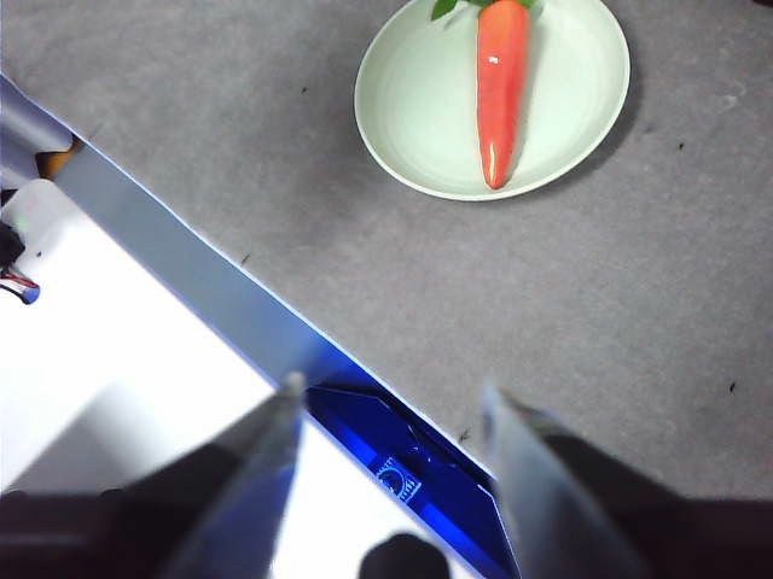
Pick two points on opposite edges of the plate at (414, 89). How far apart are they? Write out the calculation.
Physical span: about 19.3 cm
Edges: (354, 100), (623, 100)
Apparent span = 623 - 354 = 269 px
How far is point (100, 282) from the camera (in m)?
0.45
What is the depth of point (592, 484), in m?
0.08
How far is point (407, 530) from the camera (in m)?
0.34
